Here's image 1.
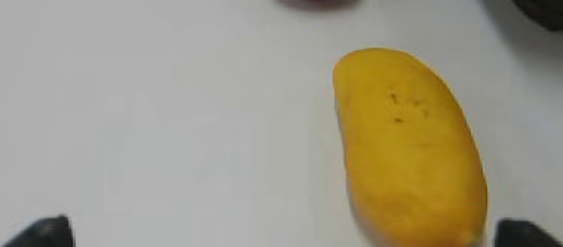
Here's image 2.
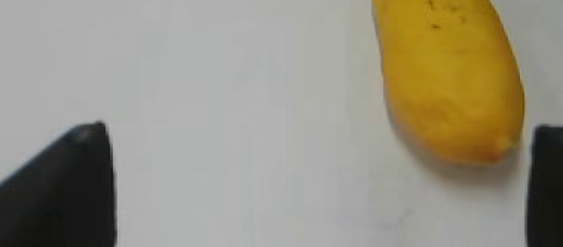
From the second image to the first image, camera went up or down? up
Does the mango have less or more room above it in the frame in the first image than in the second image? more
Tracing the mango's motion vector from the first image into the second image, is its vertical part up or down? up
